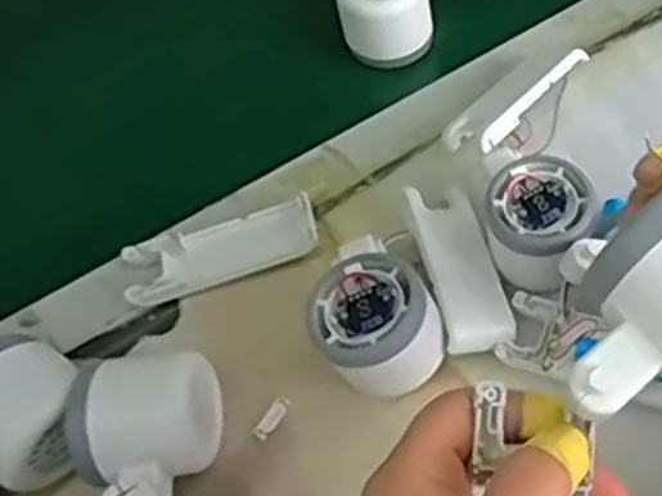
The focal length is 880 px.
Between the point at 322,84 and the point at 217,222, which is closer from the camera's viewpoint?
the point at 217,222

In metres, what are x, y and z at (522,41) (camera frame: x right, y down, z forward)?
(0.126, -0.138, 0.572)

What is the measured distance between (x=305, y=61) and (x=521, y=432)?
0.459m

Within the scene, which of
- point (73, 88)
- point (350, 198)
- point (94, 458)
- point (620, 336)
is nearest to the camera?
point (620, 336)

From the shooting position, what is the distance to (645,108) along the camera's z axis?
20.52 inches

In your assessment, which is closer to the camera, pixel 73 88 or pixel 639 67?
pixel 639 67

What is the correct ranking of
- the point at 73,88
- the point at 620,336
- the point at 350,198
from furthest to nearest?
the point at 73,88 > the point at 350,198 > the point at 620,336

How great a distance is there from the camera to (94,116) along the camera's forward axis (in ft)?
2.219

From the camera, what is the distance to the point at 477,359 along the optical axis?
1.503 ft

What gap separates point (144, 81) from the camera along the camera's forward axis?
2.246 feet

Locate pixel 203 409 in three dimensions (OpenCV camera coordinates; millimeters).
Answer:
(-56, 76, 451)

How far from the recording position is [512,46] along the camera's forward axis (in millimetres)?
568

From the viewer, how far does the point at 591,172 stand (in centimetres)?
50.9

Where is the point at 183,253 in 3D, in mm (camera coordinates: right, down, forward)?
(-77, 2, 526)

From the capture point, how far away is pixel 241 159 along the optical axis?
0.696 meters

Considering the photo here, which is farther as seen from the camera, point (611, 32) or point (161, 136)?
point (161, 136)

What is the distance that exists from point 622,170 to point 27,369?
12.99 inches

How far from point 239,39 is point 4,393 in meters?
0.325

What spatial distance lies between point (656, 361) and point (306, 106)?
0.483 meters

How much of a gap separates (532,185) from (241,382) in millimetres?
185

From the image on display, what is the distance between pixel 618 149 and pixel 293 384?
232mm

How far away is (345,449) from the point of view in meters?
0.456

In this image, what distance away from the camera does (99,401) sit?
43.9cm
